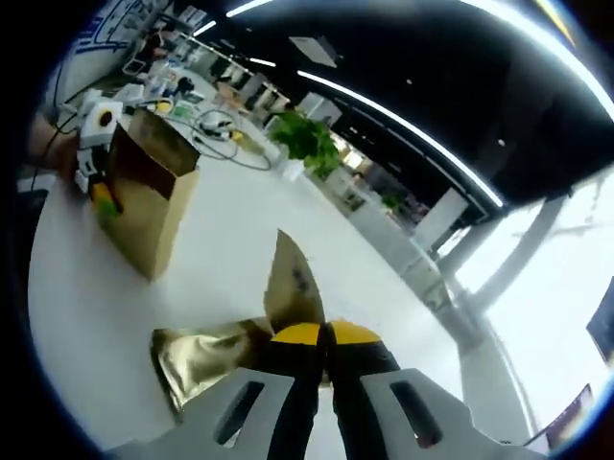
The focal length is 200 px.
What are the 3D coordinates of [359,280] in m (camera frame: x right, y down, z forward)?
(0.114, 0.156, 0.620)

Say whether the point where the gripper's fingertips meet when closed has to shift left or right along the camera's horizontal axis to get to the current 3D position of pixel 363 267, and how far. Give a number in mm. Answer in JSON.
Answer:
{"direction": "right", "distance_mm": 136}

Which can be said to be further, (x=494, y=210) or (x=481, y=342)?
(x=494, y=210)

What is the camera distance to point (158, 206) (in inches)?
5.39

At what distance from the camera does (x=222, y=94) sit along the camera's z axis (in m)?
1.082

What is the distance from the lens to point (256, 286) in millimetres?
317

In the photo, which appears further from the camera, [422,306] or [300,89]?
[300,89]

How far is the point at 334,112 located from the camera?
498.4 cm

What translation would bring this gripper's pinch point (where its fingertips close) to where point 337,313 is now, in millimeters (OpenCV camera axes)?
(19, 121, 278)

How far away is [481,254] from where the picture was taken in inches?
111.65

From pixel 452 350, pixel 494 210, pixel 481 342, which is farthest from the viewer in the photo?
pixel 494 210

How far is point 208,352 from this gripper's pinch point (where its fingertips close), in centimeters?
14.8

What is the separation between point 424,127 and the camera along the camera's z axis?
3266mm

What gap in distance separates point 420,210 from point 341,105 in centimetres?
362.9

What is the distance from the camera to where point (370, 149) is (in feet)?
16.855

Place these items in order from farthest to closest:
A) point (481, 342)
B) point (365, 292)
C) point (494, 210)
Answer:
point (494, 210)
point (481, 342)
point (365, 292)

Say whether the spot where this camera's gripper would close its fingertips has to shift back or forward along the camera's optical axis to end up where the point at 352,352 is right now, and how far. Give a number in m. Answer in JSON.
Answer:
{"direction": "back", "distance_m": 0.048}

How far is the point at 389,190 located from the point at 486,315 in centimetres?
435.3

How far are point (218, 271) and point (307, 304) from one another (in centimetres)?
22.4

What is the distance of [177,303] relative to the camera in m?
0.190

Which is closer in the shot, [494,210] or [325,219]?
[325,219]

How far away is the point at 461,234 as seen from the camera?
4.741m

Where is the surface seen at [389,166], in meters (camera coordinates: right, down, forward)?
(1.806, -1.759, 5.176)

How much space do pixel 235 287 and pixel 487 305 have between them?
7.689 feet

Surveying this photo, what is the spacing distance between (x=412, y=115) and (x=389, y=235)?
334.1 centimetres

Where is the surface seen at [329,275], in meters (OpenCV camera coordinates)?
(0.017, 0.116, 0.517)

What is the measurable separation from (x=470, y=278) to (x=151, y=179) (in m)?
3.494
